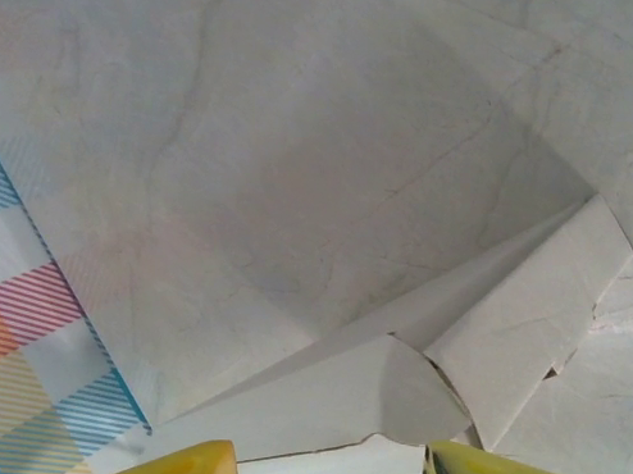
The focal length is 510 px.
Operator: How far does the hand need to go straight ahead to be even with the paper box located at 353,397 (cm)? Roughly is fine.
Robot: Approx. 4cm.
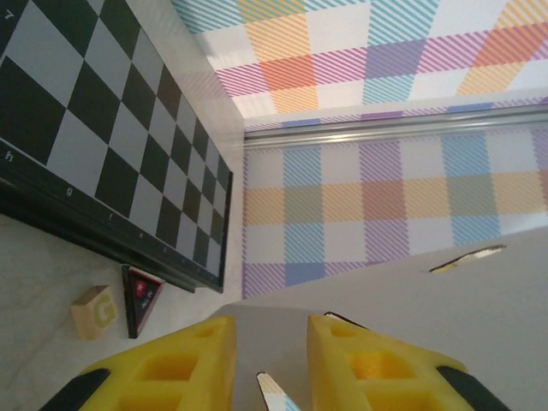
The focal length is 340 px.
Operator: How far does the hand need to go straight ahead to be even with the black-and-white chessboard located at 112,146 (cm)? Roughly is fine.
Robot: Approx. 17cm.
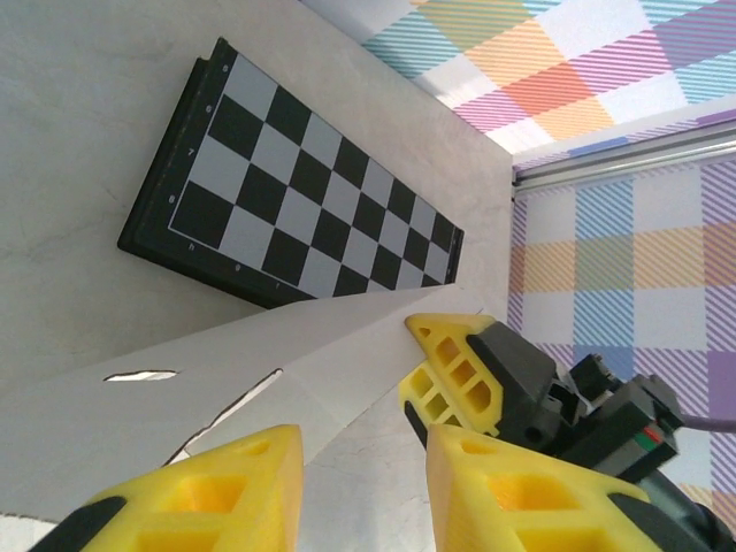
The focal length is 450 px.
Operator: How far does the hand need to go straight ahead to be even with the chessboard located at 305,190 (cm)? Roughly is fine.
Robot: Approx. 33cm.
